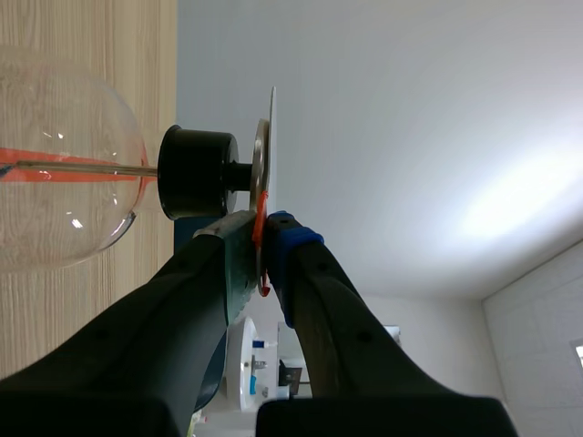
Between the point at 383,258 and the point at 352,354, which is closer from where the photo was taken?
the point at 352,354

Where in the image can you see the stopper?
(196, 174)

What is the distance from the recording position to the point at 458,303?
2.87 metres

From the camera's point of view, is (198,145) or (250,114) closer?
(198,145)

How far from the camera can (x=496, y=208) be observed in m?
1.76

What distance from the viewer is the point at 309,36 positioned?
1.01 metres

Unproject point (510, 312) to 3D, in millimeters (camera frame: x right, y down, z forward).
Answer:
(1546, 700, 2552)

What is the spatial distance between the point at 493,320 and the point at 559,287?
687mm

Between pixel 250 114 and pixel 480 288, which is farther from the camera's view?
pixel 480 288

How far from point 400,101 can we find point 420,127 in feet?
0.53

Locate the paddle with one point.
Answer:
(271, 123)

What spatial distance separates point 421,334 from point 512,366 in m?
0.64

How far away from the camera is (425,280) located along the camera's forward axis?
2.56m

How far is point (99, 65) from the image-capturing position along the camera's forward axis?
294 mm

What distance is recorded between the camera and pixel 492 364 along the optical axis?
264.1 centimetres

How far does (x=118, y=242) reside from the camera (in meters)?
0.35

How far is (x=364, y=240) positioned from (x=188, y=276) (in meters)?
2.02

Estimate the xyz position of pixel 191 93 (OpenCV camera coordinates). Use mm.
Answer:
(-350, -409, 1182)

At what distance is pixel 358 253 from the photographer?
221.5 cm

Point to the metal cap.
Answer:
(260,167)
